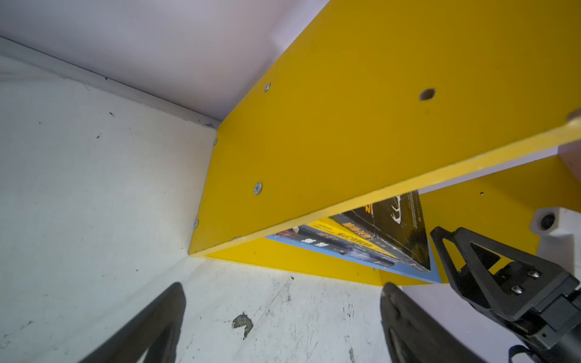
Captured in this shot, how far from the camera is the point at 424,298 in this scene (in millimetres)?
643

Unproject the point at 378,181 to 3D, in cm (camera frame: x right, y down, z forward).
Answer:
(4.6, 0.1, 10.0)

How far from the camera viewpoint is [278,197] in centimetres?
15.6

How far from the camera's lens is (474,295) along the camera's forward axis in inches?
9.83

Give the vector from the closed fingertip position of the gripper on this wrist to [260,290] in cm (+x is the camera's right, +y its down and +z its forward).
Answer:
(-3.7, 10.5, 21.0)

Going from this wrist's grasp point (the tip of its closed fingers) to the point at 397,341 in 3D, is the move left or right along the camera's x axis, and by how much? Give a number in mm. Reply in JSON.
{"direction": "right", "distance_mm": 47}

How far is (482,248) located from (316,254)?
244 mm

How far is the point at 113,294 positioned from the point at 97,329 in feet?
0.087

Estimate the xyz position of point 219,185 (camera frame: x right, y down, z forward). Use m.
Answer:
(-0.082, 0.008, 0.255)

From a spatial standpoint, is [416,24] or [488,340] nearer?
[416,24]

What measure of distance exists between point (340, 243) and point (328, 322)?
0.867ft

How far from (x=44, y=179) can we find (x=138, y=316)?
21.4 centimetres

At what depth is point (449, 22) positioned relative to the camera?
101mm

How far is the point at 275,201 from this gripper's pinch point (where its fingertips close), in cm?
7.3

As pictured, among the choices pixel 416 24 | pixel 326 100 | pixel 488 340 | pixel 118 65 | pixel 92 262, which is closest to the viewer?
pixel 416 24

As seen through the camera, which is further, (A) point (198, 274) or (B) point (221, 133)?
(B) point (221, 133)

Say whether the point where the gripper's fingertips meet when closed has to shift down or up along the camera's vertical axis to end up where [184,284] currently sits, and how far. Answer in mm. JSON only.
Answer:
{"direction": "down", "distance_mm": 65}

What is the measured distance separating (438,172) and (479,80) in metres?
0.038

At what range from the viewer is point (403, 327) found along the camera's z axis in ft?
0.260

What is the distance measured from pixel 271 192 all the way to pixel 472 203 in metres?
0.519

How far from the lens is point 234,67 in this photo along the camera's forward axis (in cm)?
29.1

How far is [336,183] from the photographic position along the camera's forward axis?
12.0 centimetres

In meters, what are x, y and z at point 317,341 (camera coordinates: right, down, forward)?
(0.054, 0.258, 0.345)

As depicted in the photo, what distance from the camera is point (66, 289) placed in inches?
6.96

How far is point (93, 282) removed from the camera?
7.46 inches

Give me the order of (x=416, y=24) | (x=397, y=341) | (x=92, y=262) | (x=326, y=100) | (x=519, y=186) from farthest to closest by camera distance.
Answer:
1. (x=519, y=186)
2. (x=92, y=262)
3. (x=326, y=100)
4. (x=416, y=24)
5. (x=397, y=341)
